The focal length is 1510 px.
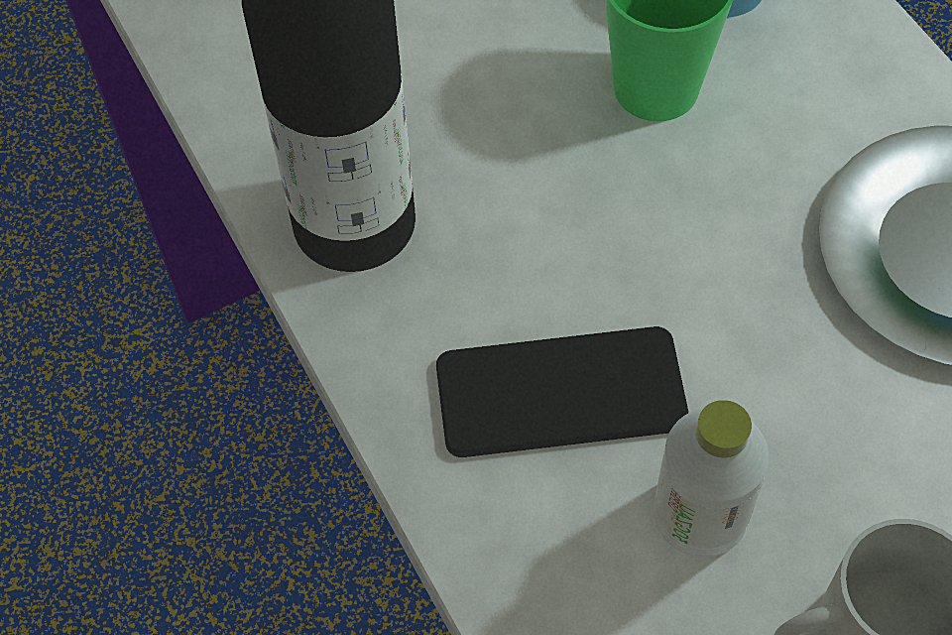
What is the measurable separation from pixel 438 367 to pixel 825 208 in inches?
11.60

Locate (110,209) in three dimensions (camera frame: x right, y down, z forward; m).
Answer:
(-0.484, -0.143, 2.002)

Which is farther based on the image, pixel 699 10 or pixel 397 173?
pixel 699 10

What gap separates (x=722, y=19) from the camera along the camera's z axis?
1025mm

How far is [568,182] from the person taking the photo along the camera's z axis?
1.090 m

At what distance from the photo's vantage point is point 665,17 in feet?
3.651

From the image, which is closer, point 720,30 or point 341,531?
point 720,30

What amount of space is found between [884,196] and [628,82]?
198 mm

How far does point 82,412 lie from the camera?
6.075 ft

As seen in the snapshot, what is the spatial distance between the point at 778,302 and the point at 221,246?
939 millimetres

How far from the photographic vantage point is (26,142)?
6.764 feet

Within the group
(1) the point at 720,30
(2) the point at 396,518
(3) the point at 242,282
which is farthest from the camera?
(3) the point at 242,282

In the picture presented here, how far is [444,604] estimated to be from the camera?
932 mm

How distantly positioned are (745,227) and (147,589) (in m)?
0.953

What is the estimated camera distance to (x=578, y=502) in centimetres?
96.5

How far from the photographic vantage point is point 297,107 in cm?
90.2

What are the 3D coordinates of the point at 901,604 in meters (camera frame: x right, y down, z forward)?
(0.260, 0.175, 0.922)

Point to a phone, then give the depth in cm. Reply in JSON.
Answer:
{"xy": [559, 391], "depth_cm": 99.6}
